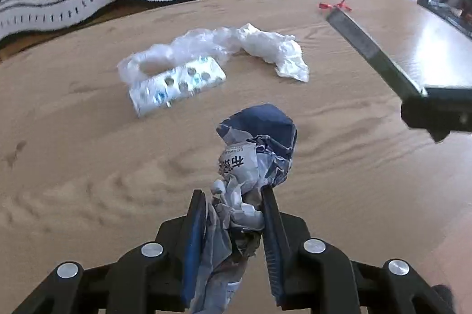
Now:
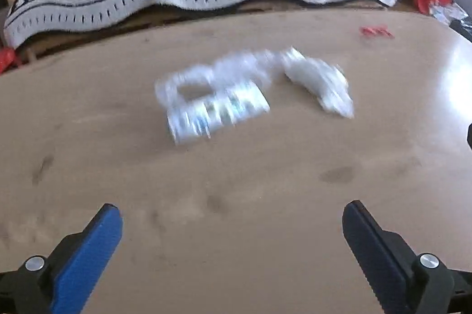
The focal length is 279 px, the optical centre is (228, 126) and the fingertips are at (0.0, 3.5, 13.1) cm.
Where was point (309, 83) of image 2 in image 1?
[264, 53]
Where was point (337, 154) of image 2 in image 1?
[293, 116]
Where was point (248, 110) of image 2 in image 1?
[206, 81]
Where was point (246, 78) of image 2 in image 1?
[203, 53]
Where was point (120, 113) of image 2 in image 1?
[86, 94]
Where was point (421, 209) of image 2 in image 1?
[381, 162]
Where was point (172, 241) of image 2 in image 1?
[137, 203]
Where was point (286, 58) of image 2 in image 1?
[242, 33]
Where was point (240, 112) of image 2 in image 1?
[198, 83]
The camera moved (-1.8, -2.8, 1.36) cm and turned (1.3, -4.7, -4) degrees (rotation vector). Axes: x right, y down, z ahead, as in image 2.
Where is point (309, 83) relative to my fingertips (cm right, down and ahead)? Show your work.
Same point in image 1: (264, 53)
Lens distortion: small
Corrected for the turn = (264, 53) rotated by (-1.3, 4.7, 4) degrees = (292, 62)
Disparity in y = 62 - 83 = -21 px
Pixels from centre = 62 - 126 = -64 px
Depth = (focal length × move down - pixels from centre × move ahead) / disparity = (279 × (-2.8) - (-64) × 1.36) / (-21) = (-781.2 - (-87.04)) / (-21) = -694.16 / (-21) = 33.1 cm
Right of the camera ≈ 9.9 cm
Down from the camera ≈ -5.4 cm
From the fingertips = (right, down, depth) - fingertips = (9.9, -5.4, 33.1) - (0.0, 3.5, 13.1) = (9.9, -8.9, 20.0) cm
Would the fingertips close on that exact spot? no
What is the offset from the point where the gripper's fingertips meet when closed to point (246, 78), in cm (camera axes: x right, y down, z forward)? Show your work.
Same point in image 1: (203, 53)
Lens distortion: too large to triangulate
Depth ≈ 32.7 cm
Right of the camera = (x - centre x) × depth / focal length = (246 - 228) × 32.7 / 279 = 2.1 cm
Down from the camera = (y - centre y) × depth / focal length = (78 - 126) × 32.7 / 279 = -5.6 cm
From the fingertips = (right, down, depth) - fingertips = (2.1, -5.6, 32.7) - (0.0, 3.5, 13.1) = (2.1, -9.1, 19.6) cm
Would the fingertips close on that exact spot? no
